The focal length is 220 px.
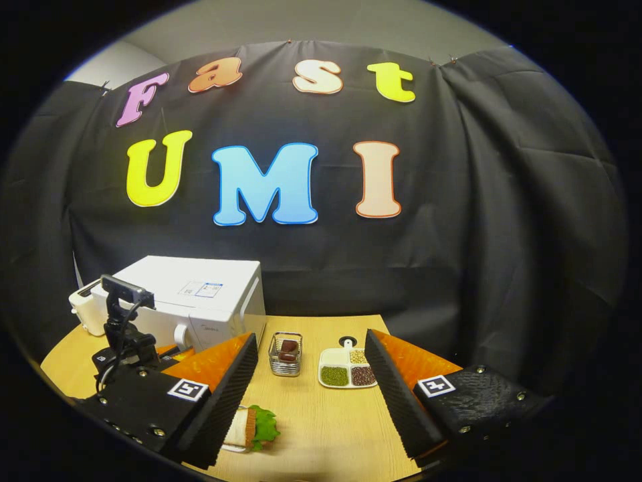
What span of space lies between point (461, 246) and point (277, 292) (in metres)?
0.712

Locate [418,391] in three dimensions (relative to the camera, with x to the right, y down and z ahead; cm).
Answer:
(4.3, 7.1, 6.1)

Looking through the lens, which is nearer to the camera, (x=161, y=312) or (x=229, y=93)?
(x=161, y=312)

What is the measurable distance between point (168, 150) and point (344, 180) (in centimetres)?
63.4

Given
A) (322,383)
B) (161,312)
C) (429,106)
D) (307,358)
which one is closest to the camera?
(161,312)

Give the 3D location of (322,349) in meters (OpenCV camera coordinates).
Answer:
(0.009, 0.338, 0.523)

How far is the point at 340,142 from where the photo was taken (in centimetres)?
65.3

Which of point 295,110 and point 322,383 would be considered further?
point 295,110

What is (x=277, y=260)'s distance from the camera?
695 mm

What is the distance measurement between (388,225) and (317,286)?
34.7 centimetres

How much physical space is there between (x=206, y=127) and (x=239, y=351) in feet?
2.535

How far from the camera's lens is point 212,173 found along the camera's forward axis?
60.8 centimetres

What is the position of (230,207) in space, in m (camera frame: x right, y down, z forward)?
(-0.294, -0.124, 0.646)

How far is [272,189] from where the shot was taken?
65.6 cm

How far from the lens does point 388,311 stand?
0.736 m

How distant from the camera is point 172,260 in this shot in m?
0.574

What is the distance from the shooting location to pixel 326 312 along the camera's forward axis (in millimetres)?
730

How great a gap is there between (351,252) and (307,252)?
0.147 metres

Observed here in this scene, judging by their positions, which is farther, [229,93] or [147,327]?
[229,93]

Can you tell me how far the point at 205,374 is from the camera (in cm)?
7.5

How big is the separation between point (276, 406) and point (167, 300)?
1.126 ft

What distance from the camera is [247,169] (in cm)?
62.8

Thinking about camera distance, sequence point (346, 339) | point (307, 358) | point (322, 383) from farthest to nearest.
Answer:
point (346, 339) > point (307, 358) > point (322, 383)
